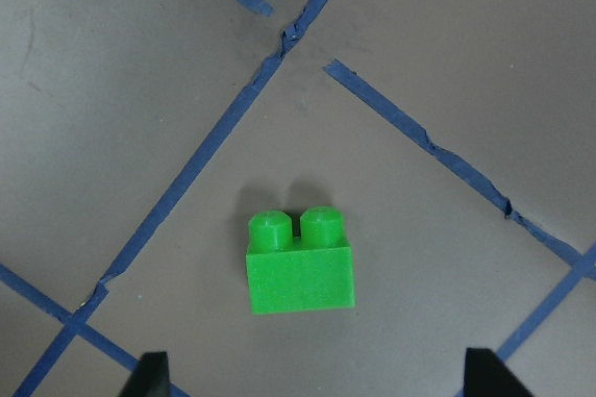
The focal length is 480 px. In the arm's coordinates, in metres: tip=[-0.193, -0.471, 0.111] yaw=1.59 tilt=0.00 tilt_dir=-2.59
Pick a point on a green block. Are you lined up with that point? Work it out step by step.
Green block: at (297, 264)
Where the gripper would land: (301, 274)
Gap right in the image ≈ -0.002 m
Gap up in the image ≈ 0.006 m
Image right, in the arm's axes = (cos(yaw), sin(yaw)) = (cos(1.59), sin(1.59)) = (-0.019, 1.000)
Image up, in the arm's axes = (-sin(yaw), cos(yaw)) = (-1.000, -0.019)
Move = gap right × image right + gap up × image up = -0.002 × (-0.019, 1.000) + 0.006 × (-1.000, -0.019) = (-0.006, -0.002) m
New position = tip + move = (-0.193, -0.471) + (-0.006, -0.002) = (-0.199, -0.473) m
Length of the move = √((-0.006)² + (-0.002)²) = 0.006 m
Lined up (within 0.02 m)? 0.006 < 0.02, so yes
